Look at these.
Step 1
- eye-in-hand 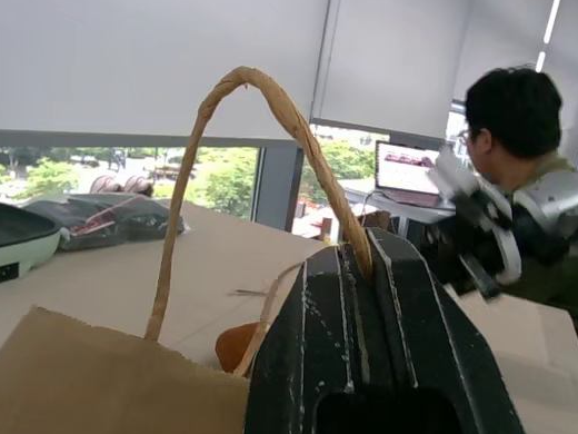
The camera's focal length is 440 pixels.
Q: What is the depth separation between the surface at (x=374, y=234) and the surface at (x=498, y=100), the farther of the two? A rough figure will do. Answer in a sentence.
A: In this image, the surface at (x=498, y=100) is behind the surface at (x=374, y=234) by roughly 77 cm.
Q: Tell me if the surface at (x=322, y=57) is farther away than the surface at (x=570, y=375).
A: Yes.
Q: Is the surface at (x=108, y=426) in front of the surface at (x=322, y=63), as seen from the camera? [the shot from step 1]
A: Yes.
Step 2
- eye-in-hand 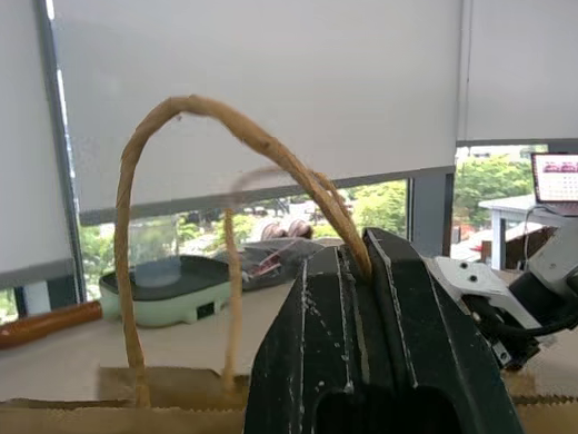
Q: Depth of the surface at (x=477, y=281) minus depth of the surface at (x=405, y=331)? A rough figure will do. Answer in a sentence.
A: Relative to the camera, the surface at (x=477, y=281) is deeper than the surface at (x=405, y=331) by 26 cm.
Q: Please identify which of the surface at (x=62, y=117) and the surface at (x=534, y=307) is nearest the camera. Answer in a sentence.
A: The surface at (x=62, y=117) and the surface at (x=534, y=307) differ in depth, and the closer of them is the surface at (x=534, y=307).
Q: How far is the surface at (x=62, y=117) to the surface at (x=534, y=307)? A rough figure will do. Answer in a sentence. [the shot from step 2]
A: The direct distance between the surface at (x=62, y=117) and the surface at (x=534, y=307) works out to 75 cm.
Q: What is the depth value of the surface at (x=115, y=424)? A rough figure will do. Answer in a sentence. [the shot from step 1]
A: The range from the camera to the surface at (x=115, y=424) is 11 cm.
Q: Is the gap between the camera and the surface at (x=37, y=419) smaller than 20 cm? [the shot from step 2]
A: Yes.
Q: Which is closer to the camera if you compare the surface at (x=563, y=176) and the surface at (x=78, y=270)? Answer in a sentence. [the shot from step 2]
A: Of the surface at (x=563, y=176) and the surface at (x=78, y=270), the shallower in depth is the surface at (x=78, y=270).
